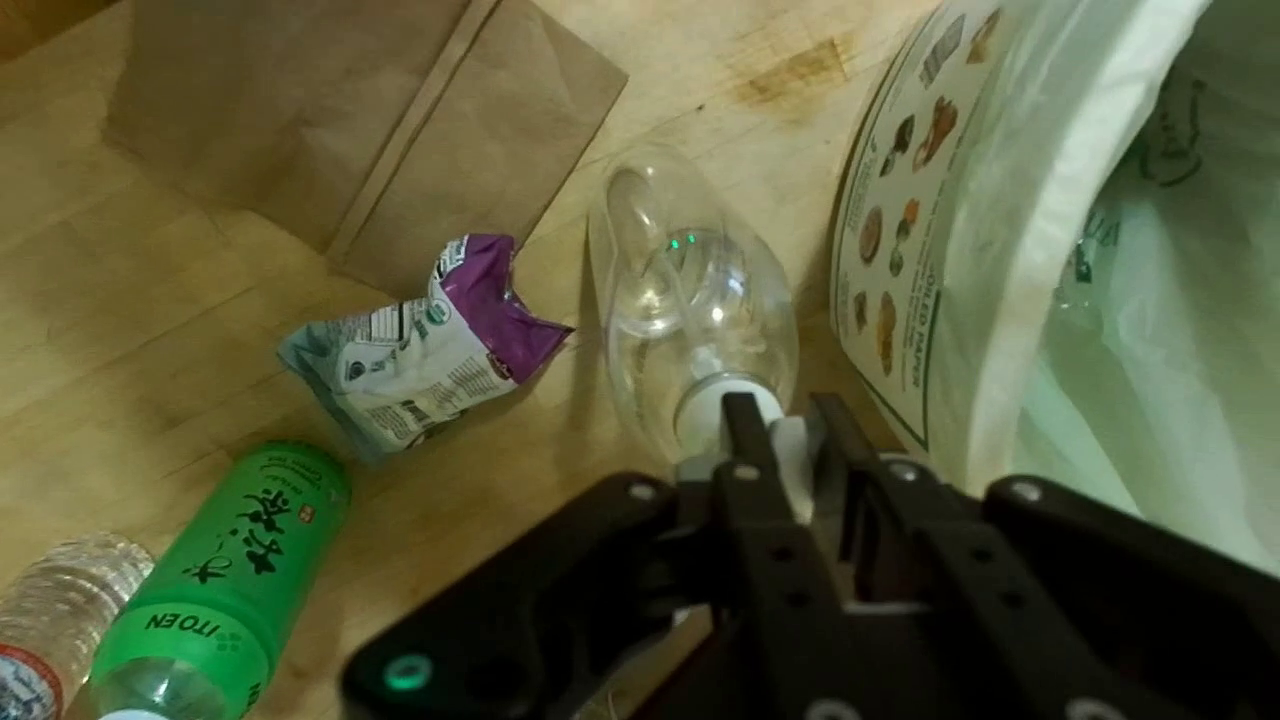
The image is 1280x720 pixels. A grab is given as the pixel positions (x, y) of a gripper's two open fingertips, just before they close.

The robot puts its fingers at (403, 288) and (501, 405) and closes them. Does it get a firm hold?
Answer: Yes

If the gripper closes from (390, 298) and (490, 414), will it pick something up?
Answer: Yes

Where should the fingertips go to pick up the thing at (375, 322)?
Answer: [[358, 304], [490, 414]]

